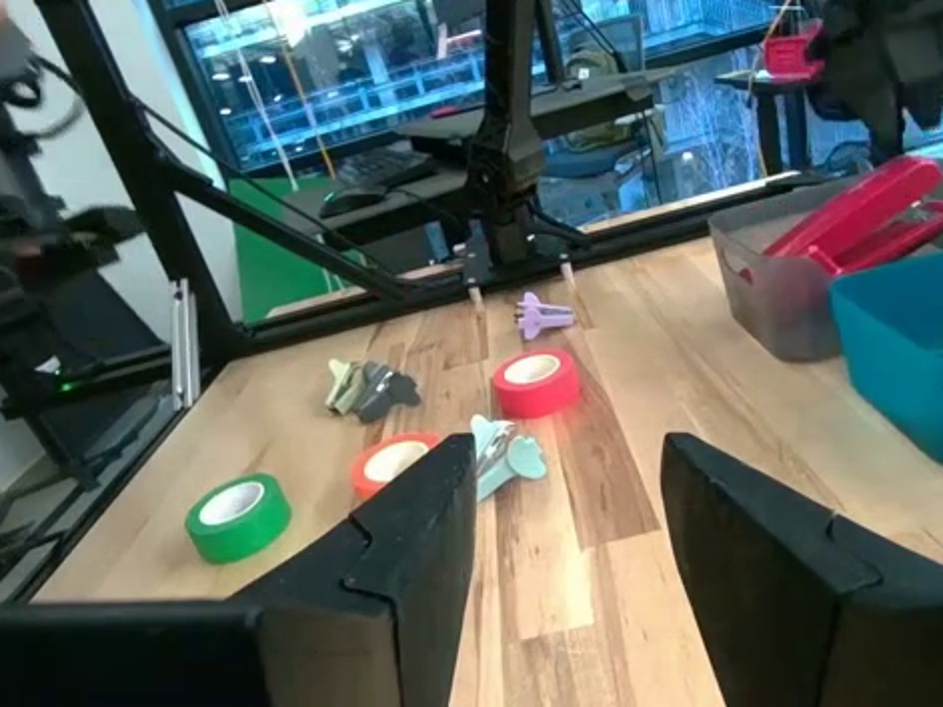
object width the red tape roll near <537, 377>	0.063 m
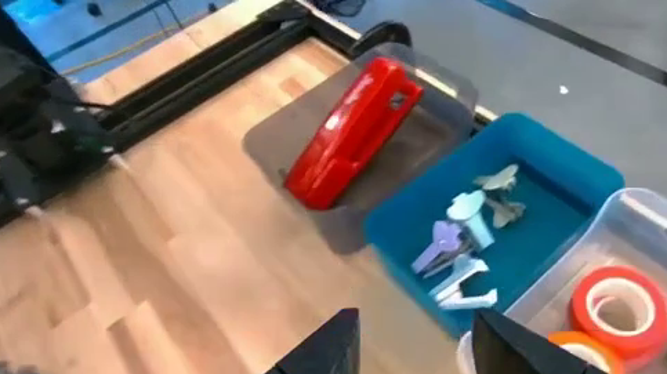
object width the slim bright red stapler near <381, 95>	0.059 m
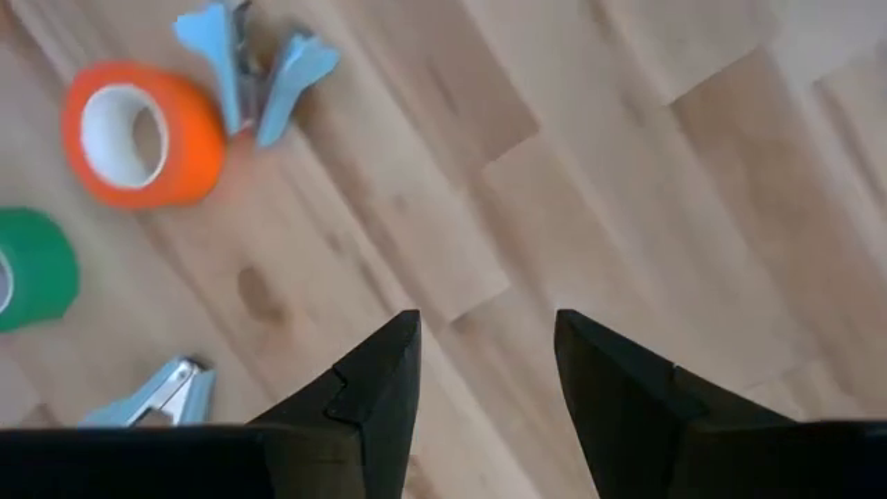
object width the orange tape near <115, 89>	0.068 m
